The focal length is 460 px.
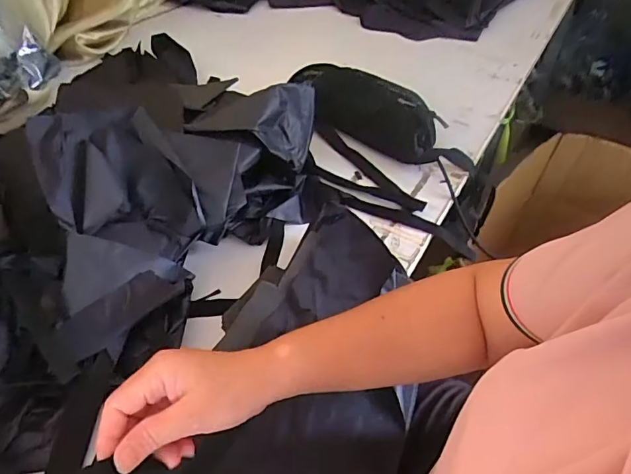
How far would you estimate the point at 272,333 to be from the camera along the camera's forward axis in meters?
0.490

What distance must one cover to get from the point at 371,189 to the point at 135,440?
0.491 meters

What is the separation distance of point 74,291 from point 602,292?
482mm

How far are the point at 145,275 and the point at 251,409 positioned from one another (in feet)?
0.799

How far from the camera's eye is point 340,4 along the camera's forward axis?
3.761 ft

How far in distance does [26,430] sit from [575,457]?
49.0 centimetres

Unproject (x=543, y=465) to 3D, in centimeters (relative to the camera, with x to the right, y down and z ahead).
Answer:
(11.9, 12.0, 24.2)

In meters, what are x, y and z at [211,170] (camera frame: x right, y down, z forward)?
(-0.132, -0.084, 0.584)

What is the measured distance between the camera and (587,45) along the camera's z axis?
165.1 centimetres

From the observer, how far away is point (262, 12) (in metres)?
1.111

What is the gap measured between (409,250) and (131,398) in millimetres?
417

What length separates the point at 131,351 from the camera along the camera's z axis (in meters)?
0.505

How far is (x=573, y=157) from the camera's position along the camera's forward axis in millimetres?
1164

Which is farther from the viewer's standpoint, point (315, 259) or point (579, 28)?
point (579, 28)

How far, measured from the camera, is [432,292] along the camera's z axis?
15.55 inches

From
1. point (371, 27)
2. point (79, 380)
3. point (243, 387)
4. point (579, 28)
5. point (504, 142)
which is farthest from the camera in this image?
point (579, 28)

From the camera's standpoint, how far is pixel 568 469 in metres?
0.229

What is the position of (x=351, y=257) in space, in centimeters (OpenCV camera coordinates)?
(4.1, 2.3, 52.3)

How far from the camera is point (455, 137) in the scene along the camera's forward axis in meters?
0.754

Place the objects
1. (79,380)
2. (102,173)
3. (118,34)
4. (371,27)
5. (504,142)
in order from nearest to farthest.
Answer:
1. (79,380)
2. (102,173)
3. (118,34)
4. (371,27)
5. (504,142)

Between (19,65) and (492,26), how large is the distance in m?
0.954

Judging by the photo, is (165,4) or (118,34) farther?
(165,4)
